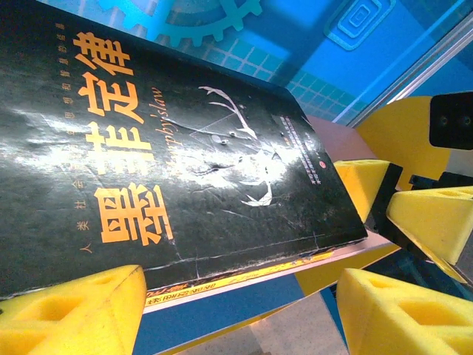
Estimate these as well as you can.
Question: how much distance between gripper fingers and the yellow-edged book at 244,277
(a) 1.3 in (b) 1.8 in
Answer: b

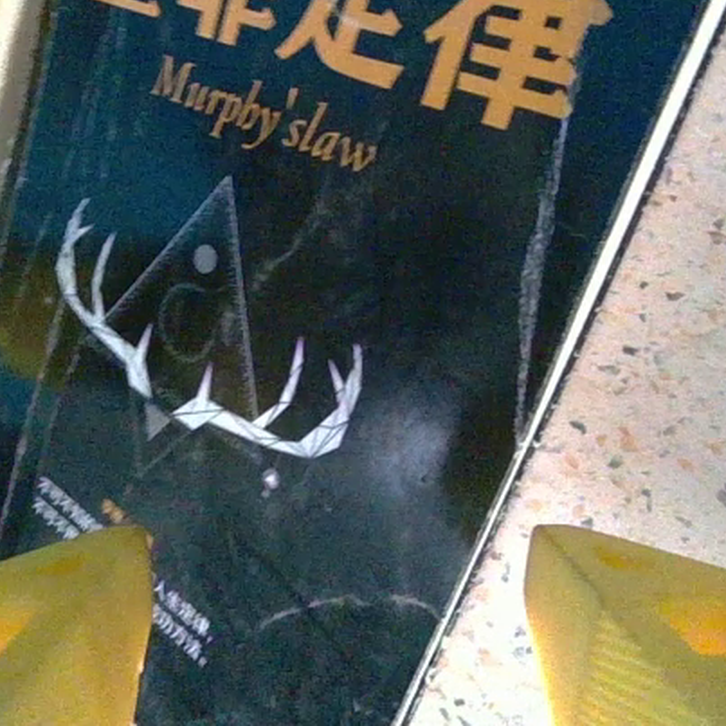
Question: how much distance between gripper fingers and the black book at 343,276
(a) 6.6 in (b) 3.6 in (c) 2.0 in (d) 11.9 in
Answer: c

